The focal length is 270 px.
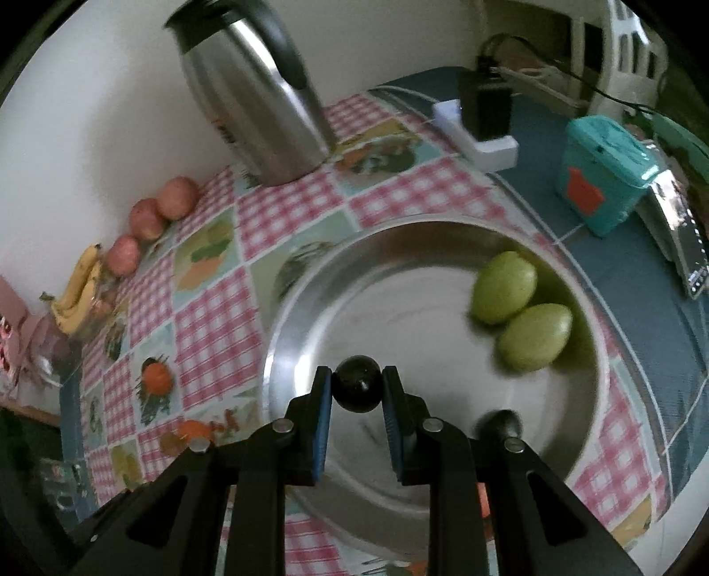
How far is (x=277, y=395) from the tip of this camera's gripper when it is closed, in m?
0.080

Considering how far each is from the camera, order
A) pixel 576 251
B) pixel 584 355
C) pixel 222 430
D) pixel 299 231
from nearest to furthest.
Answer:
pixel 584 355 → pixel 576 251 → pixel 222 430 → pixel 299 231

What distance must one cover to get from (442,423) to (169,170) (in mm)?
513

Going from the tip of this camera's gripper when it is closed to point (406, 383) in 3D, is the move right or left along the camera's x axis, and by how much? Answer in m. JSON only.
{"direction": "right", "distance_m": 0.036}

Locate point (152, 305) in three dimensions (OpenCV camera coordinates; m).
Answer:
(-0.286, 0.001, 0.310)

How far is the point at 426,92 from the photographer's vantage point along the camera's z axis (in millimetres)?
310

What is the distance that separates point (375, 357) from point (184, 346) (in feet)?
0.710

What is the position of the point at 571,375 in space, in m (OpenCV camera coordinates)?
(0.144, 0.047, 0.132)

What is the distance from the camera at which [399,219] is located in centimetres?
19.2

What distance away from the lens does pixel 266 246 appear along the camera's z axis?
27.1 cm

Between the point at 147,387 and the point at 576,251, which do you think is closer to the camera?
the point at 576,251

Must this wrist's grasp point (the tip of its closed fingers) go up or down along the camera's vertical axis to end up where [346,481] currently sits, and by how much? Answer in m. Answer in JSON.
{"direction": "down", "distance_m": 0.087}

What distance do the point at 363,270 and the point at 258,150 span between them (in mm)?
197

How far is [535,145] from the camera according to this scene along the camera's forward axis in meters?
0.220

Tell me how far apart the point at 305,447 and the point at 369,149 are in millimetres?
312

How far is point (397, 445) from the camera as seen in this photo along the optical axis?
7.4cm

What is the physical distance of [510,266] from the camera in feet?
0.485

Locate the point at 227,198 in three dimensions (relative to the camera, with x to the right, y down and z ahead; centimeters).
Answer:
(-18.1, -15.2, 34.0)

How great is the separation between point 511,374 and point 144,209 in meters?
0.537

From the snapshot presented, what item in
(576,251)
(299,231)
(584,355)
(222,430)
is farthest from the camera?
(299,231)

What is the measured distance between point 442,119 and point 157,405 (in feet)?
1.546

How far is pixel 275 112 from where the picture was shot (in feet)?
0.741

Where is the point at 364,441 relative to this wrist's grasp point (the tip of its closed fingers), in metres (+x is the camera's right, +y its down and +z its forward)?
(0.007, 0.059, 0.044)

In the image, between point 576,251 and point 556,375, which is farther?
point 576,251

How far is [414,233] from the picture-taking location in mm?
192

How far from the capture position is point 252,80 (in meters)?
0.188

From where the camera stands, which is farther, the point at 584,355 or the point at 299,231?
the point at 299,231
